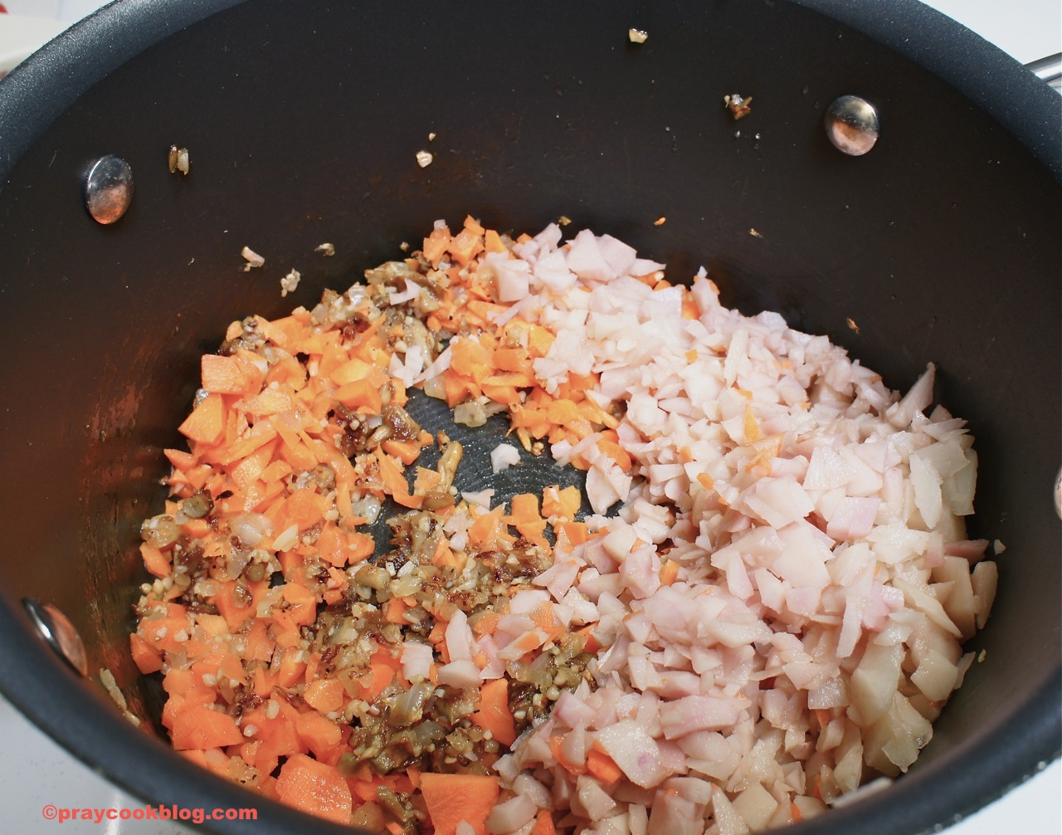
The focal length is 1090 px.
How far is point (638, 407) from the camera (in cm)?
24.2
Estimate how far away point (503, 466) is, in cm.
25.1
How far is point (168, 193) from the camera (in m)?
0.215
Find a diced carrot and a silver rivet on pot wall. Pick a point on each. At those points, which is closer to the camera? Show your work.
Diced carrot: at (314, 788), depth ≈ 19.9 cm
Silver rivet on pot wall: at (57, 633), depth ≈ 15.4 cm
Comparison: 15.4 < 19.9
Closer to the camera: silver rivet on pot wall
